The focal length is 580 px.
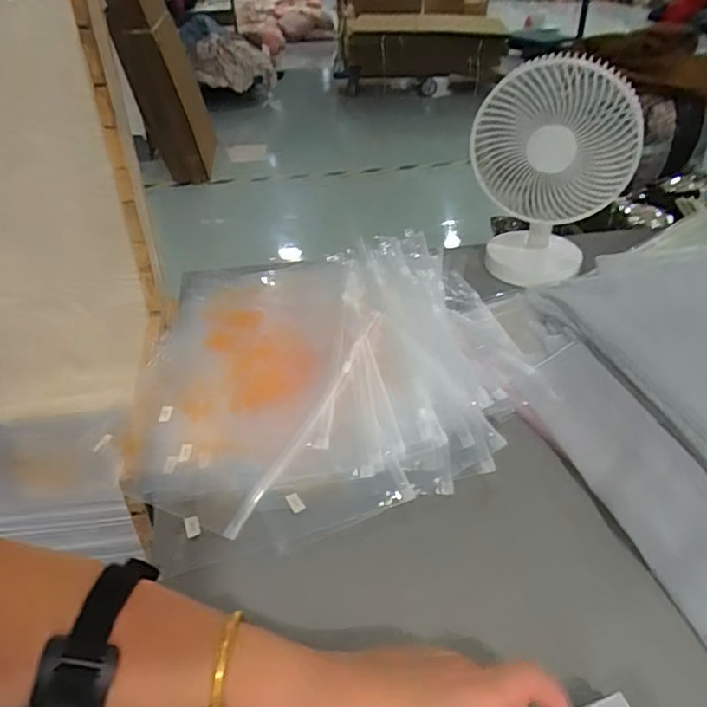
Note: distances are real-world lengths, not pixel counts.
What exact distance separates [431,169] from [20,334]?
231.3 cm

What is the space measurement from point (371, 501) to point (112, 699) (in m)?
0.232

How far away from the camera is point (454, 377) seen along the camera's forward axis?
58.1cm

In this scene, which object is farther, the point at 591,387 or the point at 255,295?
the point at 255,295

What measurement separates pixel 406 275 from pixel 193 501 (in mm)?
346

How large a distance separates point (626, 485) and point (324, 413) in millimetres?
266

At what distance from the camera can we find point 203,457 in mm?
520

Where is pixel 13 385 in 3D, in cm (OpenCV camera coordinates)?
(-45.6, 4.4, 78.4)

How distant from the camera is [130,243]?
2.194ft

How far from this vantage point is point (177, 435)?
0.542m

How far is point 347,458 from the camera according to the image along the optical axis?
510 mm

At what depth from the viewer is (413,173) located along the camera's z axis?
9.054ft

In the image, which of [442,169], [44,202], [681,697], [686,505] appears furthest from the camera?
[442,169]

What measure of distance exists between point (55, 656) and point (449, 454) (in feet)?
1.038

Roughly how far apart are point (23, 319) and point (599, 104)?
73.6 centimetres

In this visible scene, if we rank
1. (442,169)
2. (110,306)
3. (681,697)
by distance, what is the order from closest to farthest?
(681,697), (110,306), (442,169)

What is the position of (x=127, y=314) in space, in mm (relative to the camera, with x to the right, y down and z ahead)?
(-289, -50, 748)

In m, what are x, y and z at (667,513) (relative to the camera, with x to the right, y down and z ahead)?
(0.239, 0.122, 0.445)

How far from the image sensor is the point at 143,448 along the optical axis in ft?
1.766

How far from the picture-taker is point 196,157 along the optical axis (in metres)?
2.178

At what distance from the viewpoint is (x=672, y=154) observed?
3.308ft

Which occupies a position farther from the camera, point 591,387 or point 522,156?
point 522,156
